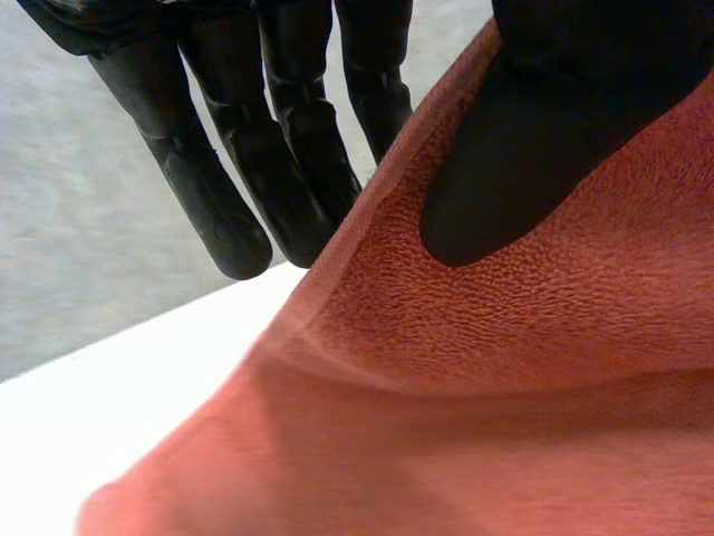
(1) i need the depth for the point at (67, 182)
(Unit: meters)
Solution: about 0.487 meters
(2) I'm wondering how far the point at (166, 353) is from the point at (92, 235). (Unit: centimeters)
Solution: about 19.7 centimeters
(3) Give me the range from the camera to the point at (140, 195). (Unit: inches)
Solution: about 20.8 inches
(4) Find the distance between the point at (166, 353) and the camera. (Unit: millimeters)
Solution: about 415 millimeters
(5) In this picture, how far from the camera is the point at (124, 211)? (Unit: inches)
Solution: about 20.5 inches
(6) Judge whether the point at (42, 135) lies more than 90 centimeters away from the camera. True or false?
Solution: false
